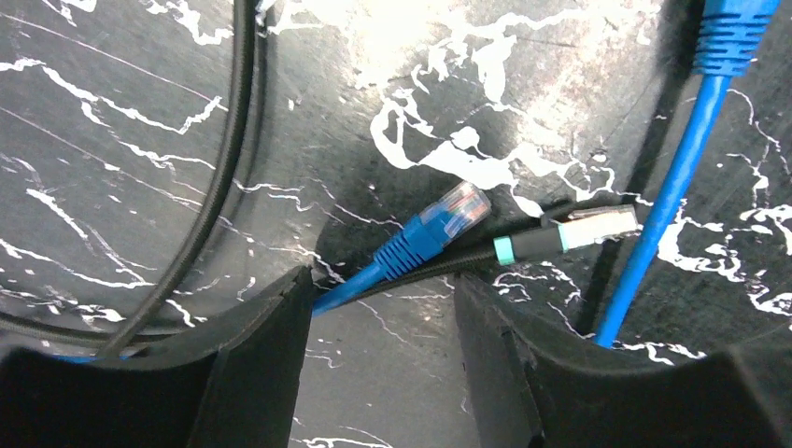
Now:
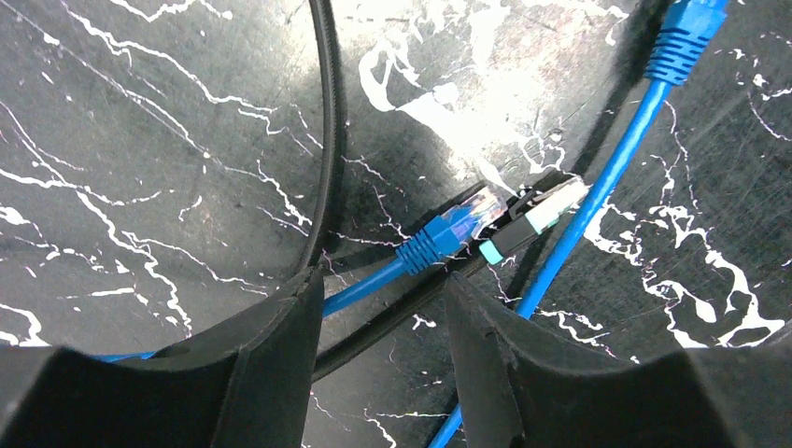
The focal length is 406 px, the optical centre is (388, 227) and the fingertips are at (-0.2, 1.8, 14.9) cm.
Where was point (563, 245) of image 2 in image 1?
[633, 270]
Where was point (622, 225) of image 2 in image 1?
[707, 238]
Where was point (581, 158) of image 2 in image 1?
[636, 174]
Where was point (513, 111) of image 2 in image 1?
[543, 141]
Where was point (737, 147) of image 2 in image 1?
out of view
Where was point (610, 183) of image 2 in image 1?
[676, 194]
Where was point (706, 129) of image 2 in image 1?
out of view
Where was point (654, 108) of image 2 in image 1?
[713, 106]
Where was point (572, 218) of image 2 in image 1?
[637, 240]
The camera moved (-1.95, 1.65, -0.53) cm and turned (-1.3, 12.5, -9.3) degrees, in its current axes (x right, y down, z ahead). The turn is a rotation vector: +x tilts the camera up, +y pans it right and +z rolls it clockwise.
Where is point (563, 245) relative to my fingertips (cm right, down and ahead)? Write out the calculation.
In image 1: (633, 270)
Lens distortion: small
With the camera's turn undone = (633, 270) rotated by (1.3, -12.5, 9.3) degrees = (516, 286)
Parallax in x = 516 - 563 = -47 px
Pixels from centre = 516 - 388 = 128 px
Depth = (focal length * move right - pixels from centre * move ahead) / parallax = (406 * (-1.95) - 128 * (-0.53)) / (-47) = (-791.7 - (-67.84)) / (-47) = -723.86 / (-47) = 15.4 cm
Right of the camera = (x - centre x) * depth / focal length = (563 - 388) * 15.4 / 406 = 6.6 cm
Down from the camera = (y - centre y) * depth / focal length = (245 - 227) * 15.4 / 406 = 0.7 cm
Offset = (right, down, depth) - fingertips = (6.6, 0.7, 15.4) - (-0.2, 1.8, 14.9) = (6.8, -1.1, 0.5) cm
Between the fingers? no
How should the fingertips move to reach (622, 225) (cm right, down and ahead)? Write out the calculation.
In image 1: (707, 238)
Lens distortion: small
With the camera's turn undone = (707, 238) rotated by (1.3, -12.5, 9.3) degrees = (579, 266)
Parallax in x = 579 - 622 = -43 px
Pixels from centre = 579 - 388 = 191 px
Depth = (focal length * move right - pixels from centre * move ahead) / parallax = (406 * (-1.95) - 191 * (-0.53)) / (-43) = (-791.7 - (-101.23)) / (-43) = -690.47 / (-43) = 16.1 cm
Right of the camera = (x - centre x) * depth / focal length = (622 - 388) * 16.1 / 406 = 9.3 cm
Down from the camera = (y - centre y) * depth / focal length = (225 - 227) * 16.1 / 406 = -0.1 cm
Offset = (right, down, depth) - fingertips = (9.3, -0.1, 16.1) - (-0.2, 1.8, 14.9) = (9.5, -1.9, 1.2) cm
Between the fingers? no
